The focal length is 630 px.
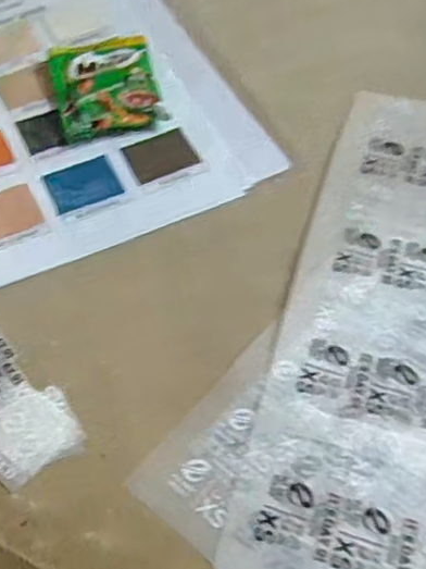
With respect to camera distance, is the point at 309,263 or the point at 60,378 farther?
the point at 309,263

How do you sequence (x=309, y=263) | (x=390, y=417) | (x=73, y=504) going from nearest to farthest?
(x=73, y=504)
(x=390, y=417)
(x=309, y=263)

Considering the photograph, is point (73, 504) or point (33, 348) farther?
point (33, 348)

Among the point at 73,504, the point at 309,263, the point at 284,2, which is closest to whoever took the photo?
the point at 73,504

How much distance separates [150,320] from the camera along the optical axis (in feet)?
1.317

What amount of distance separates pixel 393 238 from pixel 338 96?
151 mm

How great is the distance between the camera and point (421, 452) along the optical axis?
0.352m

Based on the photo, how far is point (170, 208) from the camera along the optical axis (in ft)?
1.504

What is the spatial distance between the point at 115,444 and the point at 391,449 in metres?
0.154

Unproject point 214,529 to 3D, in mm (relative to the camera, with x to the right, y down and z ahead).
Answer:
(1, 129, 327)

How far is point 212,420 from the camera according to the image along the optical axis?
0.363 m

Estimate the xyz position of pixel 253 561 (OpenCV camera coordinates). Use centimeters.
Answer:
(2.1, 14.2, 31.9)

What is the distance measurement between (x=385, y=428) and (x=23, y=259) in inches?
10.11

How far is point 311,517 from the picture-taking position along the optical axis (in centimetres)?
33.2

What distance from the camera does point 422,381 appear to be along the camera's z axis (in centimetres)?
37.7

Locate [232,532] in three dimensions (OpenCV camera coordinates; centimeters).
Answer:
(1.0, 13.0, 32.7)

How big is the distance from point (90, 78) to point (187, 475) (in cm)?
32.8

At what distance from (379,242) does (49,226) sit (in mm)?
226

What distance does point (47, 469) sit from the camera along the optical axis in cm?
34.2

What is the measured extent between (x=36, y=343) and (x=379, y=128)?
0.298 metres

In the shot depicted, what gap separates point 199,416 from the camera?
1.196 feet

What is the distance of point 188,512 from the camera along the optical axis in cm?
33.2
